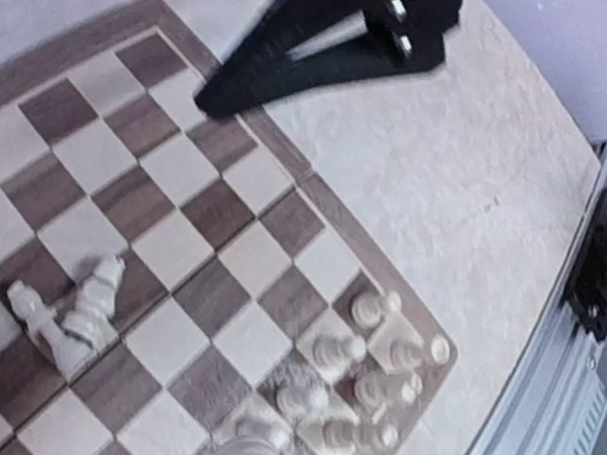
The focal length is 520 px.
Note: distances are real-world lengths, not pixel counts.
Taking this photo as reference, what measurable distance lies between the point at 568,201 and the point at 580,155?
3.59 inches

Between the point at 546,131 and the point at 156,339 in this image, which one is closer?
the point at 156,339

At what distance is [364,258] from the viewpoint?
28.6 centimetres

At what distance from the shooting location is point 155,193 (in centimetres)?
23.7

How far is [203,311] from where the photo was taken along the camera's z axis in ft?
0.753

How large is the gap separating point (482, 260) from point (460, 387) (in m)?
0.101

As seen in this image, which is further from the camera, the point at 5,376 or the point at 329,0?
the point at 5,376

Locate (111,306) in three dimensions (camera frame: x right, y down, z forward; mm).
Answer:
(-78, 32, 197)

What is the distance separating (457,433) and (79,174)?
0.276 meters

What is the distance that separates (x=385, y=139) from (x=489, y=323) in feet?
0.506

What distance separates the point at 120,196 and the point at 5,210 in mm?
54

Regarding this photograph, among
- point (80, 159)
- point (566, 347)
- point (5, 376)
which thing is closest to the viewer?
point (5, 376)

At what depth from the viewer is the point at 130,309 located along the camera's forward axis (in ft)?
0.700

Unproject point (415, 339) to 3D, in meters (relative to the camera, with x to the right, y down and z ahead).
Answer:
(0.064, 0.063, 0.287)

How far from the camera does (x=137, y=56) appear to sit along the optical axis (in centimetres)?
25.8

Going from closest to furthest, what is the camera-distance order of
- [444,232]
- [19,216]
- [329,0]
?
[329,0], [19,216], [444,232]

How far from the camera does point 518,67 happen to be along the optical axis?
0.524 metres

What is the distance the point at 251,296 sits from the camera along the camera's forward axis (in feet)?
0.801

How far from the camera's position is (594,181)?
53.5cm

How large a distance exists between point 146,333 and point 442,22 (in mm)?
169

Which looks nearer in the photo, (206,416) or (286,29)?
(286,29)

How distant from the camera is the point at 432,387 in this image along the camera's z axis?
0.282 metres

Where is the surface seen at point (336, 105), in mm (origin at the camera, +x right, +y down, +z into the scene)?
(23, -85, 354)
